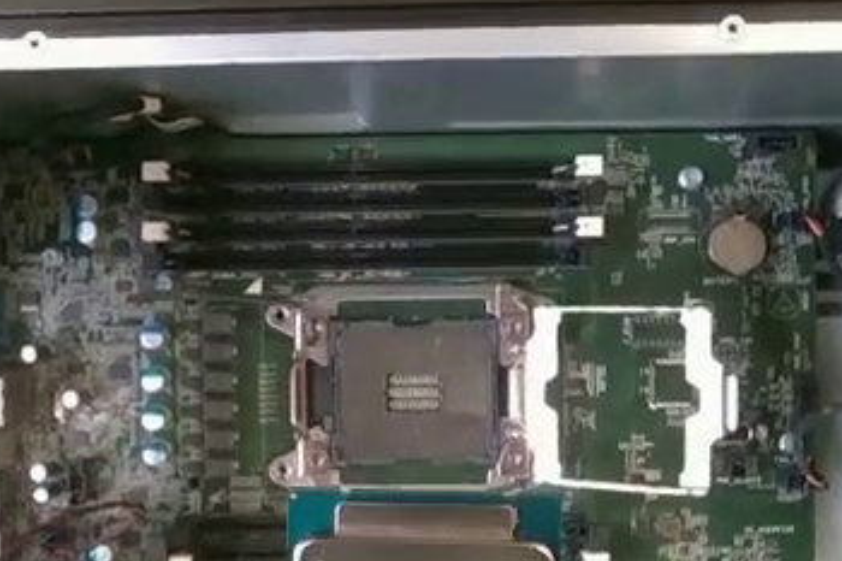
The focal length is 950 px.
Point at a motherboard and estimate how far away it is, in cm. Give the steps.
Pixel: (253, 323)
Opposite edges: (25, 414), (797, 427)
Apparent size = sqrt((797 - 25)^2 + (427 - 414)^2) = 772 px
Actual size ≈ 27.6 cm
Depth = focal length * actual size / apparent size = 950 * 27.6 / 772 = 34.0 cm
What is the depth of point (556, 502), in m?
0.165
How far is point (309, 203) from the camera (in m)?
0.334
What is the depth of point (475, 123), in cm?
32.1
